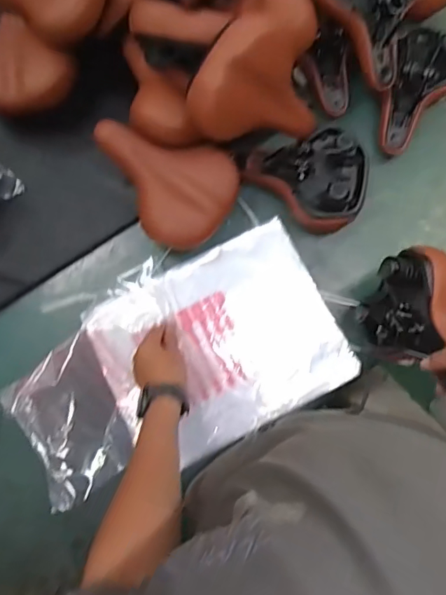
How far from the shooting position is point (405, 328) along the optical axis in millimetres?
653

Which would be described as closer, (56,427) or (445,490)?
(445,490)

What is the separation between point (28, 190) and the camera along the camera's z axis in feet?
2.811

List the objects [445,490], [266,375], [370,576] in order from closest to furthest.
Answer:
1. [370,576]
2. [445,490]
3. [266,375]

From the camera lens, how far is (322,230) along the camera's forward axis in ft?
2.679

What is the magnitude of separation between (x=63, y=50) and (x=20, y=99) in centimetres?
11.2

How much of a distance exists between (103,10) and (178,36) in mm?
180

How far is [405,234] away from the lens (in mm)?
888

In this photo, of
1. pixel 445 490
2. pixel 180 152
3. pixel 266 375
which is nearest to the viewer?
pixel 445 490

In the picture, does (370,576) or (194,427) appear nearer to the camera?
(370,576)

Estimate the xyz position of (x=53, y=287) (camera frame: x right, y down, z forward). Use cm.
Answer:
(-30.2, -2.0, 85.1)

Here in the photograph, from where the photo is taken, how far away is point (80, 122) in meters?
0.841

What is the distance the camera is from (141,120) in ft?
2.437

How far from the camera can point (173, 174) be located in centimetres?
75.8

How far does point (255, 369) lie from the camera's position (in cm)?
84.1

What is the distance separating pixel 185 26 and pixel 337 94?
0.308 meters

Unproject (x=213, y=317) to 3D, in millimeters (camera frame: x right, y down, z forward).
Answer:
(-17, 32, 843)

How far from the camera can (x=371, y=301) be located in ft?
2.545

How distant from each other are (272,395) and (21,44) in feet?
2.427

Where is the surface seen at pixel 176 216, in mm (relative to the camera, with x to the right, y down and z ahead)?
(-78, -139, 793)

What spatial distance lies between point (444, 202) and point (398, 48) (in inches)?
11.50

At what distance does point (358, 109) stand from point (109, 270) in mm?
551
